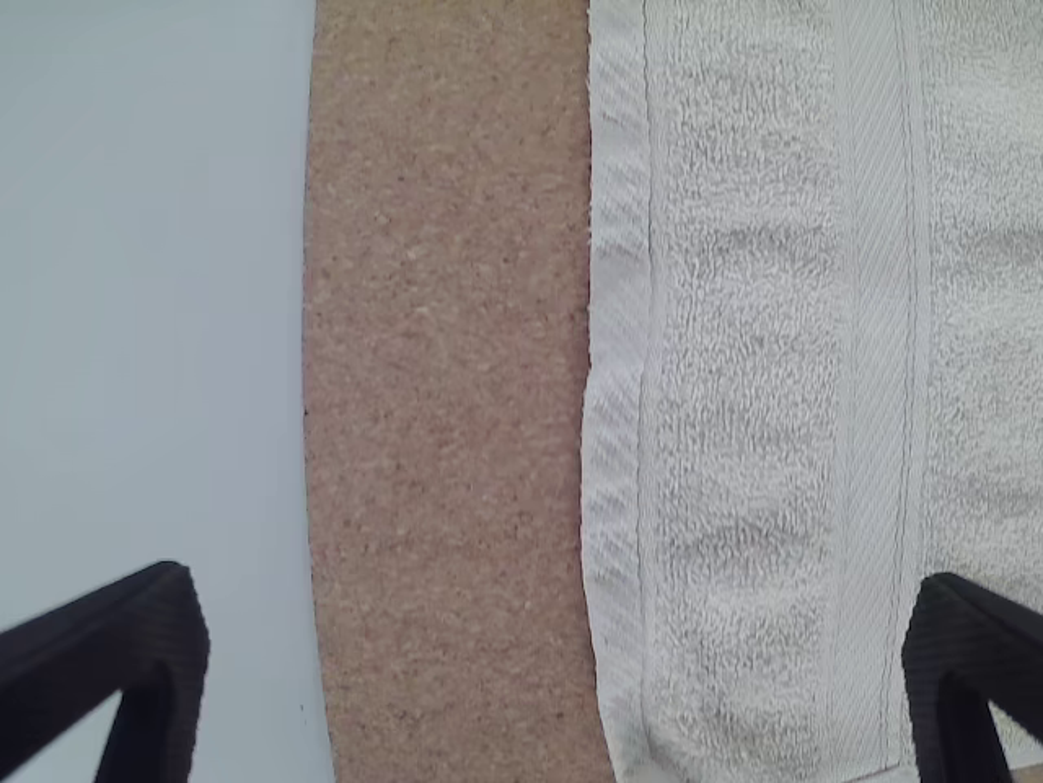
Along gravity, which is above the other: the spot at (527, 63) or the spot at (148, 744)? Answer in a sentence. The spot at (148, 744) is higher.
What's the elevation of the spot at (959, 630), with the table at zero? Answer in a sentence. It's 0.13 m up.
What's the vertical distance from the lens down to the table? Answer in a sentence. The camera is at 0.21 m.
